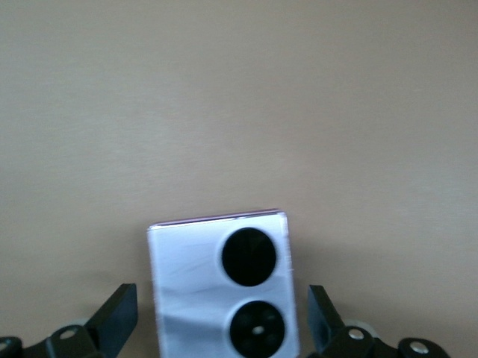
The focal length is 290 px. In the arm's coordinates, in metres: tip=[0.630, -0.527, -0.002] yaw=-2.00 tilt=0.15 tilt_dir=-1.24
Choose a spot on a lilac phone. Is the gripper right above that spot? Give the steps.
Lilac phone: at (224, 287)
Where the gripper would land: (223, 291)
Offset right in the image: about 0.000 m
Offset up in the image: about 0.005 m
Image right, in the arm's axes = (cos(yaw), sin(yaw)) = (cos(-2.00), sin(-2.00)) = (-0.416, -0.909)
Image up, in the arm's axes = (-sin(yaw), cos(yaw)) = (0.909, -0.416)
Move = offset right * image right + offset up * image up = 0.000 * (-0.416, -0.909) + 0.005 * (0.909, -0.416) = (0.005, -0.002) m
New position = tip + move = (0.630, -0.527) + (0.005, -0.002) = (0.635, -0.529) m
Distance to move = sqrt(0.005^2 + (-0.002)^2) = 0.005 m
Lined up (within 0.02 m)? 0.005 < 0.02, so yes
